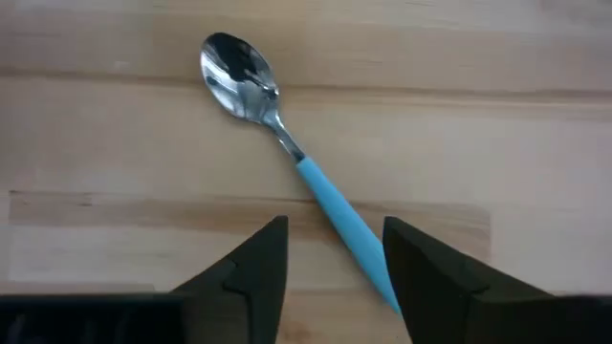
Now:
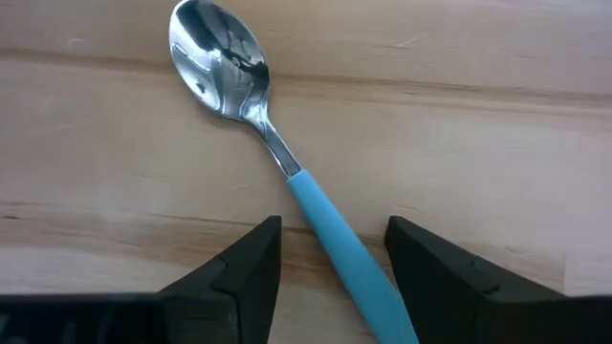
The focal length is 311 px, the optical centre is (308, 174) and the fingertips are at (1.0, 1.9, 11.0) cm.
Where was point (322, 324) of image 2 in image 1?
[326, 267]
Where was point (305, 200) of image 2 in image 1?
[310, 180]
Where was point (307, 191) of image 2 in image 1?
[310, 173]
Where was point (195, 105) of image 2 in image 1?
[220, 112]
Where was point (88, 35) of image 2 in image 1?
[131, 58]
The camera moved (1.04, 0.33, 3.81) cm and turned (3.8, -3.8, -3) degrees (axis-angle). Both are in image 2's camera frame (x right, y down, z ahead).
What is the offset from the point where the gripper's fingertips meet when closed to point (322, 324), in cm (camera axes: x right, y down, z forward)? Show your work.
Same point in image 1: (326, 267)
Lens distortion: small
Corrected for the turn = (326, 267) rotated by (-3.8, 3.8, 3) degrees = (342, 292)
Disparity in y = 292 - 324 = -32 px
Pixels from centre = 292 - 174 = 118 px
Depth = (focal length * move down - pixels from centre * move ahead) / disparity = (311 * 0.33 - 118 * 3.81) / (-32) = (102.63 - 449.58) / (-32) = -346.95 / (-32) = 10.8 cm
Right of the camera = (x - centre x) * depth / focal length = (322 - 308) * 10.8 / 311 = 0.5 cm
Down from the camera = (y - centre y) * depth / focal length = (324 - 174) * 10.8 / 311 = 5.2 cm
Offset = (right, down, depth) - fingertips = (0.5, 5.2, 10.8) - (1.0, 1.9, 11.0) = (-0.5, 3.3, -0.2) cm
Would closing now pinch that exact spot? no
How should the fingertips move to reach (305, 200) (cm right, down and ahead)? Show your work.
Same point in image 1: (310, 180)
Lens distortion: small
Corrected for the turn = (310, 180) rotated by (-3.8, 3.8, 3) degrees = (330, 201)
Disparity in x = 330 - 305 = 25 px
Pixels from centre = 330 - 308 = 22 px
Depth = (focal length * move right - pixels from centre * move ahead) / disparity = (311 * 1.04 - 22 * 3.81) / 25 = (323.44 - 83.82) / 25 = 239.62 / 25 = 9.6 cm
Right of the camera = (x - centre x) * depth / focal length = (305 - 308) * 9.6 / 311 = -0.1 cm
Down from the camera = (y - centre y) * depth / focal length = (200 - 174) * 9.6 / 311 = 0.8 cm
Offset = (right, down, depth) - fingertips = (-0.1, 0.8, 9.6) - (1.0, 1.9, 11.0) = (-1.1, -1.1, -1.4) cm
Would closing now pinch that exact spot? maybe
